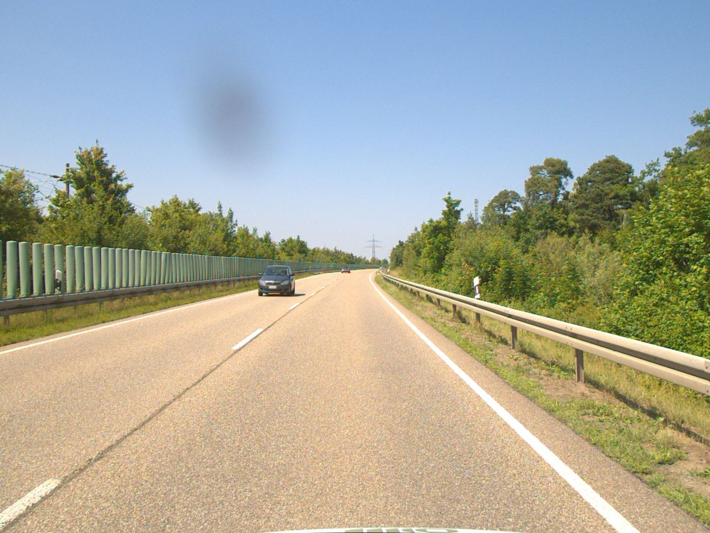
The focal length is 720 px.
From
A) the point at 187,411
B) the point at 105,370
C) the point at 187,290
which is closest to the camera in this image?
the point at 187,411

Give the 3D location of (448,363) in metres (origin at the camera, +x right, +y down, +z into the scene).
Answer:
(1.50, 1.48, 11.46)

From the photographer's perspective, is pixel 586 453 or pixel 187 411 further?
pixel 187 411

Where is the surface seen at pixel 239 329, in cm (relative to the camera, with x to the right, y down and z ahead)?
(-273, 142, 1697)

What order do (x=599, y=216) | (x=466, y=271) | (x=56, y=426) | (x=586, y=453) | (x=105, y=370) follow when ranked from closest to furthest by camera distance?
(x=586, y=453)
(x=56, y=426)
(x=105, y=370)
(x=466, y=271)
(x=599, y=216)

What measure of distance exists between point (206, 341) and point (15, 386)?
5.60m

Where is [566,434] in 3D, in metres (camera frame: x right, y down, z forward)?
(1.97, 1.49, 6.67)

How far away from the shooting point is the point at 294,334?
16.0 metres

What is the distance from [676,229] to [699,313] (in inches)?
102

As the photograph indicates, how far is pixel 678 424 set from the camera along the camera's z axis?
7.48m

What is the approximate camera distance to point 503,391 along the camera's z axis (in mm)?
9004

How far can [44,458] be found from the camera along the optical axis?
5.65 m

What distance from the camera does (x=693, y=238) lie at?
12256 millimetres

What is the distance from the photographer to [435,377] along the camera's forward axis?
397 inches

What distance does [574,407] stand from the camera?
8.20 meters

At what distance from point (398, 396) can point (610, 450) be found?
9.38 ft

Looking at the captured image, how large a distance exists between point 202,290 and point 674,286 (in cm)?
2679

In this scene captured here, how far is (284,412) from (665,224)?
9.85 m

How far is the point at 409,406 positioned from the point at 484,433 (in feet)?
4.41

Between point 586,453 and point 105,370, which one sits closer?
point 586,453

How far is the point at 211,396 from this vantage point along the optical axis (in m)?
8.31

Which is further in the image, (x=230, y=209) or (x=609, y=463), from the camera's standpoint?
(x=230, y=209)

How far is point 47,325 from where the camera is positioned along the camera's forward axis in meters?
16.2
